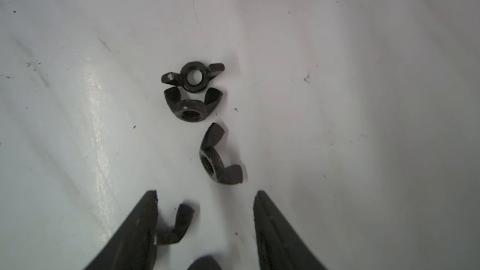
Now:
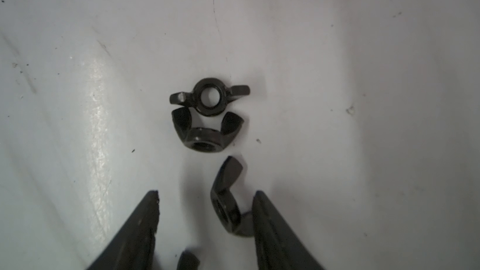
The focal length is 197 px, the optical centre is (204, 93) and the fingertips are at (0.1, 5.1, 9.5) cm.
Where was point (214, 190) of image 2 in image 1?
[202, 149]
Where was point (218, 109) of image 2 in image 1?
[201, 85]
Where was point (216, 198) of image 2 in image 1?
[203, 155]
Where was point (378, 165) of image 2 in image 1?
[332, 120]
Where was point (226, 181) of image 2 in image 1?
[211, 141]
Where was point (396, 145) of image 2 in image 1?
[345, 104]
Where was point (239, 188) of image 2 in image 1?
[222, 145]
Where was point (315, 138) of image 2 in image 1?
[281, 103]
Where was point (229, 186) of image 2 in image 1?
[214, 145]
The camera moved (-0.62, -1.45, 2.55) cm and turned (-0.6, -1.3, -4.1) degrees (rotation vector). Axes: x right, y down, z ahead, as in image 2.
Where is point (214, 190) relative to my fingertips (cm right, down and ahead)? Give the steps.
Same point in image 1: (202, 149)
Lens distortion: small
Without the rotation = (202, 149) rotated by (0.6, 1.3, 4.1) degrees = (203, 147)
Parallax in y = 147 - 190 = -43 px
Pixels from centre = 147 - 93 = 54 px
Depth = (focal length · move down - pixels from centre · move ahead) / parallax = (197 · (-1.45) - 54 · 2.55) / (-43) = (-285.65 - 137.7) / (-43) = -423.35 / (-43) = 9.8 cm
Right of the camera ≈ 0.5 cm
Down from the camera ≈ 4.5 cm
From the fingertips = (right, down, depth) - fingertips = (0.5, 4.5, 9.8) - (0.1, 5.1, 9.5) = (0.4, -0.6, 0.3) cm
Is that point where the fingertips would close? maybe
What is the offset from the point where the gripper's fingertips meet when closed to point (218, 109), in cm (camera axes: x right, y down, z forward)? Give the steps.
Same point in image 1: (201, 85)
Lens distortion: small
Without the rotation = (201, 85) rotated by (0.6, 1.3, 4.1) degrees = (206, 83)
Parallax in y = 83 - 109 = -26 px
Pixels from centre = 83 - 93 = -10 px
Depth = (focal length · move down - pixels from centre · move ahead) / parallax = (197 · (-1.45) - (-10) · 2.55) / (-26) = (-285.65 - (-25.5)) / (-26) = -260.15 / (-26) = 10.0 cm
Right of the camera = (x - centre x) · depth / focal length = (218 - 204) · 10.0 / 197 = 0.7 cm
Down from the camera = (y - centre y) · depth / focal length = (109 - 93) · 10.0 / 197 = 0.8 cm
From the fingertips = (right, down, depth) - fingertips = (0.7, 0.8, 10.0) - (0.1, 5.1, 9.5) = (0.6, -4.3, 0.5) cm
Is that point where the fingertips would close? no
